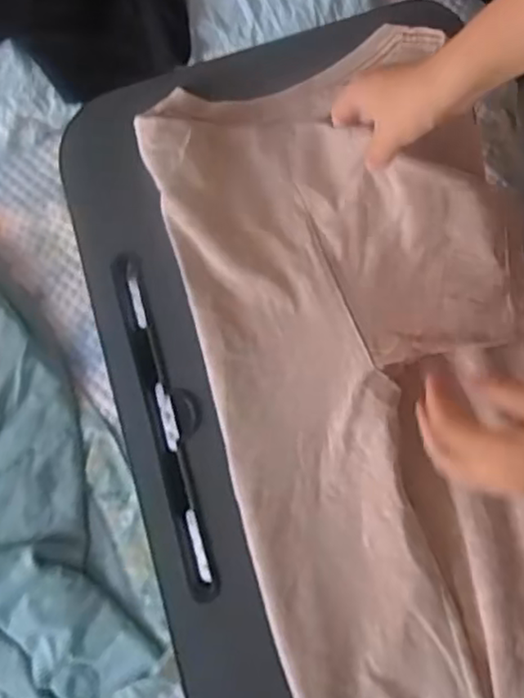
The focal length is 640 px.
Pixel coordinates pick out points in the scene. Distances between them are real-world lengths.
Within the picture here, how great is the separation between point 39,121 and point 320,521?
593mm

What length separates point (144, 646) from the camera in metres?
0.911

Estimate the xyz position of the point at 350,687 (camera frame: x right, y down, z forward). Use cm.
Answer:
(8.1, 25.5, 60.3)

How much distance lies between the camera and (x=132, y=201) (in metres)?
0.612

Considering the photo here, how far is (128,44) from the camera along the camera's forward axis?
0.760 metres

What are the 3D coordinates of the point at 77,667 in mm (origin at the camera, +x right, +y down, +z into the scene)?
(-193, 337, 930)

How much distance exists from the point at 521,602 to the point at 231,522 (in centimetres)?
25.5

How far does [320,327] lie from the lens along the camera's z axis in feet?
1.871

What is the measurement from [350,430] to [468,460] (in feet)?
0.416

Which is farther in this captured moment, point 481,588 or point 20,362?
point 20,362

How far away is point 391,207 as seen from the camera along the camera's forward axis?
0.527 metres

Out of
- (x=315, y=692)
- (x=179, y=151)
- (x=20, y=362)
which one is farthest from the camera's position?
(x=20, y=362)

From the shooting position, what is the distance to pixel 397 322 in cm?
54.7

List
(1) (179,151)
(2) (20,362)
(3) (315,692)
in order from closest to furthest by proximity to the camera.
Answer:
1. (1) (179,151)
2. (3) (315,692)
3. (2) (20,362)

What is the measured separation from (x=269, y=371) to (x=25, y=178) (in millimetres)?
502

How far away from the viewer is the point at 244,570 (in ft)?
2.091

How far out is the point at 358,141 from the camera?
1.675ft

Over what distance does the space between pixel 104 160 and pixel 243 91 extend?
0.142 metres

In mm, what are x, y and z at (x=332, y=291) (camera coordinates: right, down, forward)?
(63, -55, 561)

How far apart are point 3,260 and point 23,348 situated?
4.79 inches

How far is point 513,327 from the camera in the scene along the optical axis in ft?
1.754
